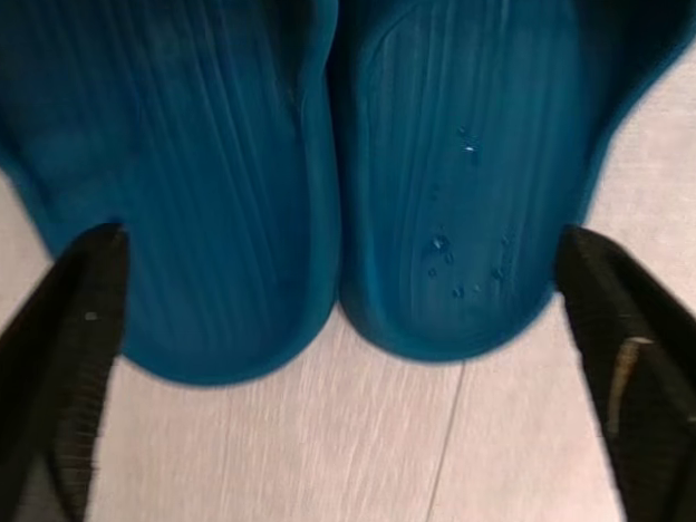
### Depth of the spot at 445,313 from the viewer? In millimetres, please. Use a full sentence.
The camera is separated from the spot at 445,313 by 267 mm.

### Estimate the distance between the camera and the spot at 354,318. In millimetres, please. Use a full sentence.
The spot at 354,318 has a depth from the camera of 271 mm.

### Need depth of the spot at 365,316 from the camera. In millimetres, please. Use a full sentence.
From the viewpoint of this photo, the spot at 365,316 is 264 mm away.

### At what distance from the camera does the spot at 196,340 appear? In millimetres, please. Use a full sentence.
The estimated depth of the spot at 196,340 from the camera is 250 mm.

### If I drew a straight line from the spot at 210,283 to the spot at 365,316, how long would it be? In millimetres, please. Use a full sentence.
A straight line from the spot at 210,283 to the spot at 365,316 would be 59 mm long.

### Can you tell how far the spot at 210,283 is from the camera? In millimetres, please. Use a full sentence.
From where the picture was taken, the spot at 210,283 is about 241 mm away.

